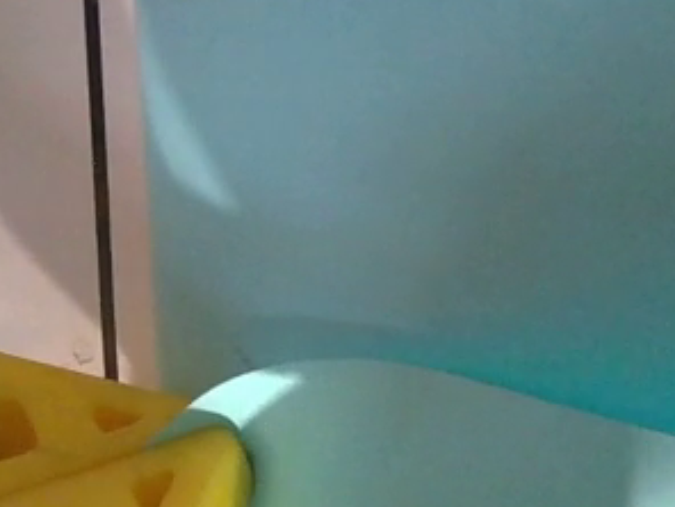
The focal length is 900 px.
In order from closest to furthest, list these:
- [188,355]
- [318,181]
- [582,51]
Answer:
[582,51] < [318,181] < [188,355]

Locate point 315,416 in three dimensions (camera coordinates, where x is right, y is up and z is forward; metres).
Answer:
(-0.003, -0.019, 0.105)

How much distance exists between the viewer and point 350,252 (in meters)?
0.10

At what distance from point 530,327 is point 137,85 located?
0.214 ft

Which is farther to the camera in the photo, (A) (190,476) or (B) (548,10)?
(A) (190,476)

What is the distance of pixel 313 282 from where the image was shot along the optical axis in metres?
0.11

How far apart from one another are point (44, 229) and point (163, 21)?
48 mm

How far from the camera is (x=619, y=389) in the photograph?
8.2cm

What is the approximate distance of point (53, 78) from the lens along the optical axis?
0.449 feet

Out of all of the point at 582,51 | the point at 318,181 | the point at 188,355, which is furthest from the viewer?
the point at 188,355

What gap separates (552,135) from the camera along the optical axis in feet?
0.27

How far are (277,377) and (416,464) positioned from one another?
0.02 meters

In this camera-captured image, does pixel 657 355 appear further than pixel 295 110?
No

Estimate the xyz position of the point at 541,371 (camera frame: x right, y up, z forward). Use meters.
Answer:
(0.020, -0.011, 0.088)

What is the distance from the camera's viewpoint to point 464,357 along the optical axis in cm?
9.4

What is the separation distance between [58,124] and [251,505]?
0.216 feet

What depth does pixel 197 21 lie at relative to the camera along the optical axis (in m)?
0.11

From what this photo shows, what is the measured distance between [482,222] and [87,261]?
0.07m

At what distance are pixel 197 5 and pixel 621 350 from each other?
66 mm

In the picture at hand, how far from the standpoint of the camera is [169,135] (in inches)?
4.73

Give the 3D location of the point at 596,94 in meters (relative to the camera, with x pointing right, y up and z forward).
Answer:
(0.022, 0.014, 0.079)

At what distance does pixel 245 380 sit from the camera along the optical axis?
110 millimetres

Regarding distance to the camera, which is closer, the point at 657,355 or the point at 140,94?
the point at 657,355
